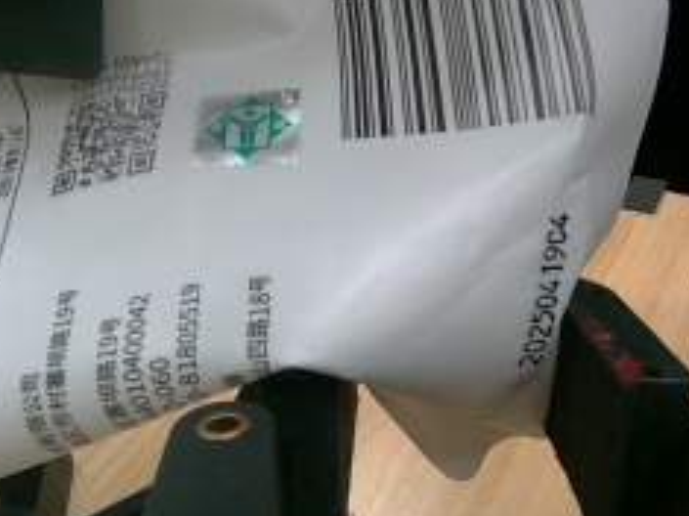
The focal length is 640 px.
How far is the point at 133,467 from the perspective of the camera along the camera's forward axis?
22.5 centimetres

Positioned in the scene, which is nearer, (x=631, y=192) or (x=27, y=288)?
(x=27, y=288)

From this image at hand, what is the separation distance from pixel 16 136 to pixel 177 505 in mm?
62

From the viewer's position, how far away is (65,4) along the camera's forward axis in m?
0.082

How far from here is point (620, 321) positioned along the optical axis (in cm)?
7.9

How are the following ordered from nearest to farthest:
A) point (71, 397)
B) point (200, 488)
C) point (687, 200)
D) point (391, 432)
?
point (200, 488) → point (71, 397) → point (391, 432) → point (687, 200)

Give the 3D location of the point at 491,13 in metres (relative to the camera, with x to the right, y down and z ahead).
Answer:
(0.016, -0.026, 0.068)

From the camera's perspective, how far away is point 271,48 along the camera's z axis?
0.074m

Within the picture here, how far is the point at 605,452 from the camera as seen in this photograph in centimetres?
7.0

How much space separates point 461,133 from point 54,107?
0.047 meters

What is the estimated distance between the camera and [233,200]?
7.5 centimetres

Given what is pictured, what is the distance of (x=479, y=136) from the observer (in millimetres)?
67

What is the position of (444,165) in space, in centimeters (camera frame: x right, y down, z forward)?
(1.1, -1.0, 6.7)

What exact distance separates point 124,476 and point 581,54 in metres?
0.210

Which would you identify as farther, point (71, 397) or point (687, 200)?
point (687, 200)

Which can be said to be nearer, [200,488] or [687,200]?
[200,488]

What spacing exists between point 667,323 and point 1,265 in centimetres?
25.9

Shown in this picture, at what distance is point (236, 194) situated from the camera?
0.076 metres

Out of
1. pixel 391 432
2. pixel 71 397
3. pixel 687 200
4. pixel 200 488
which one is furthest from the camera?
pixel 687 200

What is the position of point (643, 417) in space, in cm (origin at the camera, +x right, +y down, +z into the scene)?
(3.2, 1.7, 6.5)

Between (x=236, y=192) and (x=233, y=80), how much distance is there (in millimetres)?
13

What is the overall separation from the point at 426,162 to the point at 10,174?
0.196 feet

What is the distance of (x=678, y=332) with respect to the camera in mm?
261
